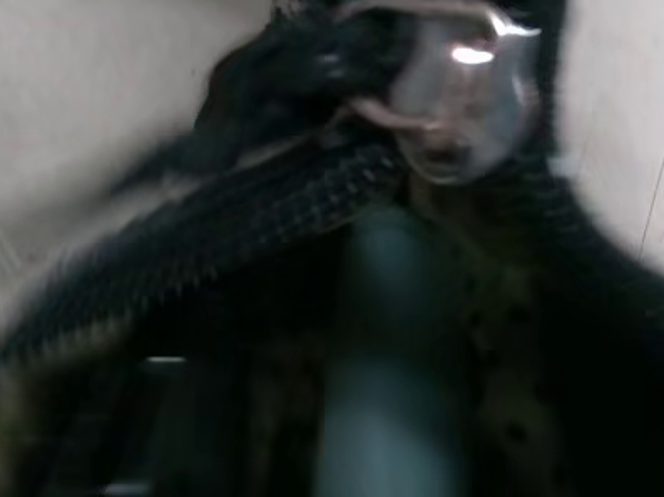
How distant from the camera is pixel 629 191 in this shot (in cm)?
22.3

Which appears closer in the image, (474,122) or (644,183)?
(474,122)

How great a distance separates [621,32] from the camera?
0.220 metres

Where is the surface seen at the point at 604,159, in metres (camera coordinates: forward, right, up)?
(0.215, 0.089, 0.029)

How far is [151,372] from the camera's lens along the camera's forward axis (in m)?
0.061

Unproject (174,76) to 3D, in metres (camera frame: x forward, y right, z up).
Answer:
(0.137, -0.033, 0.036)

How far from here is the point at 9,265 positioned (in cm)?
12.3

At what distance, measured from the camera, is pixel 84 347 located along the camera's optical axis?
0.063 m

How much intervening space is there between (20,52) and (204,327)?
0.282ft

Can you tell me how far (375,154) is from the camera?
0.204 feet

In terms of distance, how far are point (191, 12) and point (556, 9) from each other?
0.100m

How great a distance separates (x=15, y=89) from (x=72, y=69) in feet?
0.038

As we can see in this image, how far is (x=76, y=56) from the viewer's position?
127 millimetres

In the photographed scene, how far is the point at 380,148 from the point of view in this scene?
6.2 cm

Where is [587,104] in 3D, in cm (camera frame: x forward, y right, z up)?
(21.1, 8.2, 4.6)

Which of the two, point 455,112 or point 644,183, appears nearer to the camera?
point 455,112

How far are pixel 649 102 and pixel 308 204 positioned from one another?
0.205 metres

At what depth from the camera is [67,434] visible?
5.9cm
